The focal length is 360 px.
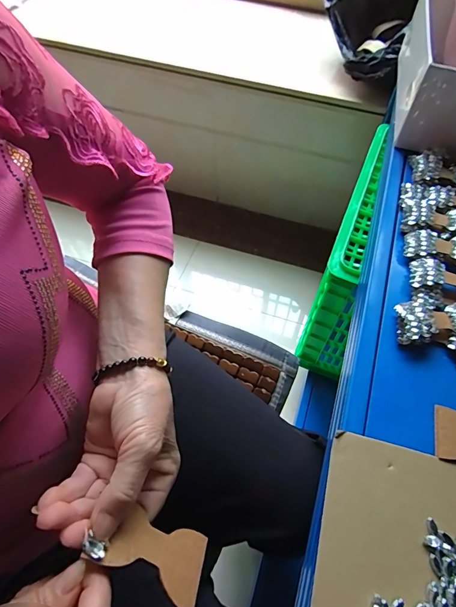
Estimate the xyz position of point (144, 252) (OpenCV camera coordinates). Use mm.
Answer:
(-70, -44, 311)

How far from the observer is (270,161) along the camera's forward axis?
1.20m

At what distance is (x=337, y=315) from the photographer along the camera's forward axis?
68.3 cm

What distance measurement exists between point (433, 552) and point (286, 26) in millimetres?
1416

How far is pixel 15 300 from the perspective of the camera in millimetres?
192

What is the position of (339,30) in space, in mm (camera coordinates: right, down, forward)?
(291, -712, 912)

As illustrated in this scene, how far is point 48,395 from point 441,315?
38.0 centimetres

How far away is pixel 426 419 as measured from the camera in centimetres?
33.2

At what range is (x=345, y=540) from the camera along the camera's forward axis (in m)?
0.29

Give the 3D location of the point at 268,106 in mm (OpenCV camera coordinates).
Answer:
(120, -574, 1034)

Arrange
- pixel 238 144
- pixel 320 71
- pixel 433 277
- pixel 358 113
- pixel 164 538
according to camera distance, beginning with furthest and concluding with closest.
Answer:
pixel 238 144 > pixel 320 71 > pixel 358 113 > pixel 433 277 > pixel 164 538

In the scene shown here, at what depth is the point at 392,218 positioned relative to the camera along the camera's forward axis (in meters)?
0.47

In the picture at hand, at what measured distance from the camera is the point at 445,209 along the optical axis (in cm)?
45.2

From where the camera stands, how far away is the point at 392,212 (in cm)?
47.8

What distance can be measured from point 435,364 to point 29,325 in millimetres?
364

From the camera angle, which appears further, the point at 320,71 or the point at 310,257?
the point at 310,257

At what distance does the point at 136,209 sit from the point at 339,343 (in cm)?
58.9

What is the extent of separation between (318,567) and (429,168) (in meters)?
0.50

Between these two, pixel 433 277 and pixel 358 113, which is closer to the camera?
pixel 433 277

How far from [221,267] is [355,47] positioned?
2.507 feet

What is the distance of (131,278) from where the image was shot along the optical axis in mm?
300

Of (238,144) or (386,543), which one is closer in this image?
(386,543)

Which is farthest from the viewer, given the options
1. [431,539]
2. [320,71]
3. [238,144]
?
[238,144]
